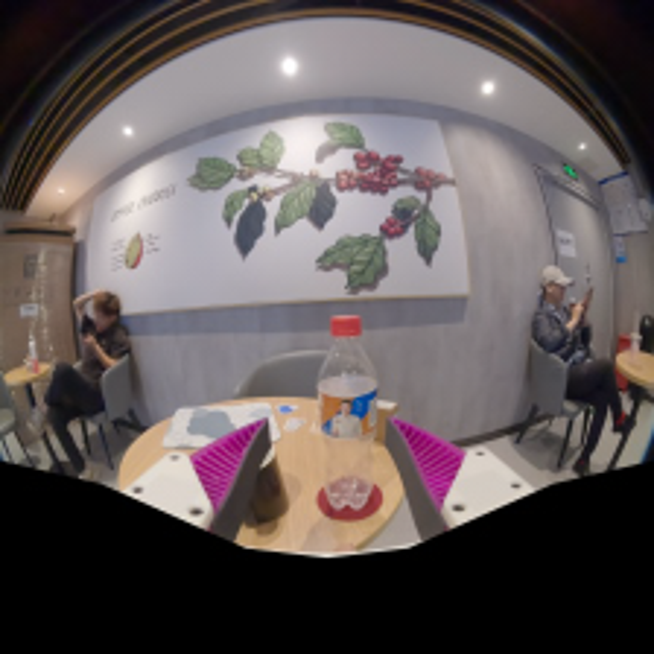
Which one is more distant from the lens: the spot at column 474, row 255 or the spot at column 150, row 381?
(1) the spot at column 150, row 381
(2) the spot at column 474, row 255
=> 1
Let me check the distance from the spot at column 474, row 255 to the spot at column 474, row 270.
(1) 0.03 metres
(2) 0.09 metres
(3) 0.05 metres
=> 2
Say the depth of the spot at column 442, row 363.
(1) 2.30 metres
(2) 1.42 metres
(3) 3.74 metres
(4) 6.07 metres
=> 2
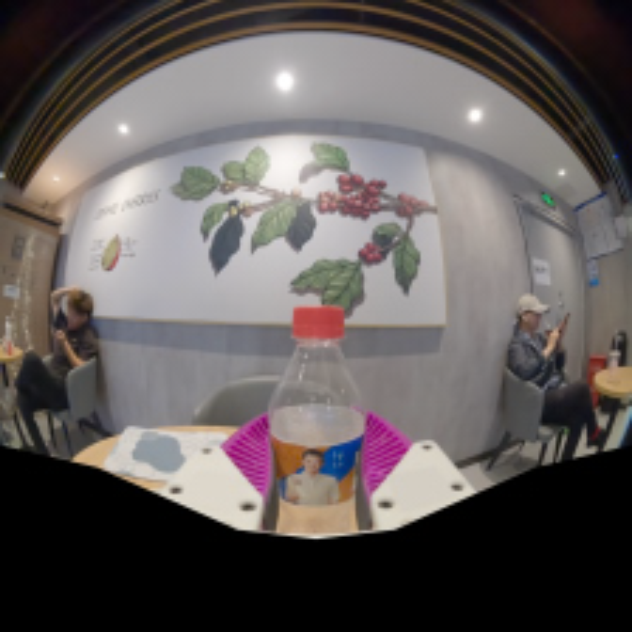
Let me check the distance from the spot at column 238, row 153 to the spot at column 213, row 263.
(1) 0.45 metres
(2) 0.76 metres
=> 2
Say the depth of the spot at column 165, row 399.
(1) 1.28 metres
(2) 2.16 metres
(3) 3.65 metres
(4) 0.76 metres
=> 1
